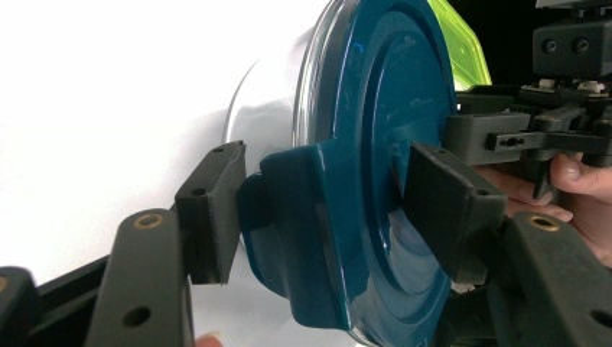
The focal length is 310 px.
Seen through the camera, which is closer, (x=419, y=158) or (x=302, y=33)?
(x=419, y=158)

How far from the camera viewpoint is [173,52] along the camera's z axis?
0.509 feet

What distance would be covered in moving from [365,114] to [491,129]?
0.247 ft

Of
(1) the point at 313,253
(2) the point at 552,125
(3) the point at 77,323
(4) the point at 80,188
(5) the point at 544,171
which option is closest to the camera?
(3) the point at 77,323

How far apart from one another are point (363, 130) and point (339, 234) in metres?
0.04

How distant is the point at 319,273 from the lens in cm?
8.6

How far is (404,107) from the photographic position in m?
0.13

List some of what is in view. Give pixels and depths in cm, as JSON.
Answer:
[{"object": "round blue lid", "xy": [376, 145], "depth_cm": 10.1}]

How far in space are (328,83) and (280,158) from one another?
27 mm

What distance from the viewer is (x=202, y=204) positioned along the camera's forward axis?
7.4 centimetres

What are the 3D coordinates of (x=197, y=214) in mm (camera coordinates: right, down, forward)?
(-26, 10, 74)

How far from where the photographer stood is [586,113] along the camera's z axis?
16.1 centimetres

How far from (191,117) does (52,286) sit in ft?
0.34

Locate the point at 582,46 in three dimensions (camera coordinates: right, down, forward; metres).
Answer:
(0.159, -0.072, 0.177)

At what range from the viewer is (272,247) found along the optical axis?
0.10m

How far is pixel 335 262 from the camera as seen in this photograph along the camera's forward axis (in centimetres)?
8.4

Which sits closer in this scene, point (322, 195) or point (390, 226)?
point (322, 195)

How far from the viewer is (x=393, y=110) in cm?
11.5
